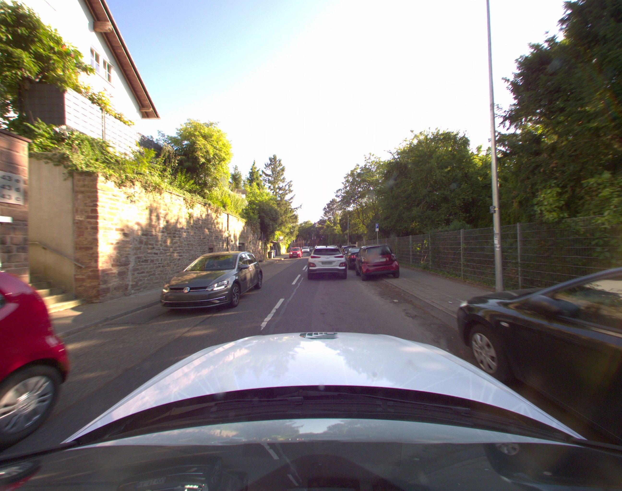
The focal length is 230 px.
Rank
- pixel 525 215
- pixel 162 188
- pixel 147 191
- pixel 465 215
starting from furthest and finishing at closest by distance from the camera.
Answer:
pixel 465 215 > pixel 162 188 > pixel 147 191 > pixel 525 215

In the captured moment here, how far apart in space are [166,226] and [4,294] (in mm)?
8230

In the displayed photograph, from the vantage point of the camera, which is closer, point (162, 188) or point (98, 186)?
point (98, 186)

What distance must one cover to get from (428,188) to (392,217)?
184 inches

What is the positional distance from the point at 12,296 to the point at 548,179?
31.0ft

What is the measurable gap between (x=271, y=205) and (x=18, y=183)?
2130 centimetres

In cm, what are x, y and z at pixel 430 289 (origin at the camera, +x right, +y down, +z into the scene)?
(368, 142, 741)

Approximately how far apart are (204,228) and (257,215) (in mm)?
11914

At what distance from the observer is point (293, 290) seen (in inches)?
313

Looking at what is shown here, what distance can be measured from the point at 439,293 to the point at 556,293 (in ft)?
16.5

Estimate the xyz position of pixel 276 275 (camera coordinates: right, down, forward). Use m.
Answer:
(-2.13, 1.68, 12.63)

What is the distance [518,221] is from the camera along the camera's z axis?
6351 millimetres

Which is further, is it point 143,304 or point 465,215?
point 465,215

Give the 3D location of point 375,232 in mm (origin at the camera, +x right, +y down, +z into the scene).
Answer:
(5905, -1110, 22993)

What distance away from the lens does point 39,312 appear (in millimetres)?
2112

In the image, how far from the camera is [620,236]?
13.8ft

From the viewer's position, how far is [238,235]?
1788 cm

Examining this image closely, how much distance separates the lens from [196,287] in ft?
17.9

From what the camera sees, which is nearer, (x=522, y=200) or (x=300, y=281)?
(x=522, y=200)

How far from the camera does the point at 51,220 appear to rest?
21.6 ft

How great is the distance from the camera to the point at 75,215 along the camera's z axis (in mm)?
6601

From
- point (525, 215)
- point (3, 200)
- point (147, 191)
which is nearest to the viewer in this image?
point (3, 200)

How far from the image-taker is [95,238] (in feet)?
21.9
